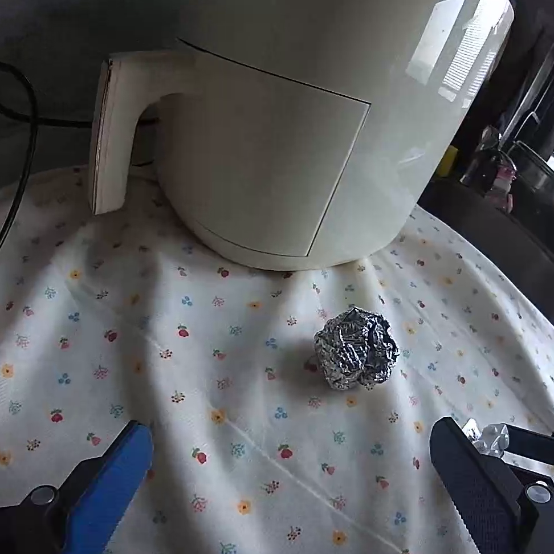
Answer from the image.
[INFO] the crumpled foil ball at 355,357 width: 44 mm.
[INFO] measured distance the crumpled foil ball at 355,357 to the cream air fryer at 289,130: 124 mm.
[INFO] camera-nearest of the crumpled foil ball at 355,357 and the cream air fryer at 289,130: The cream air fryer.
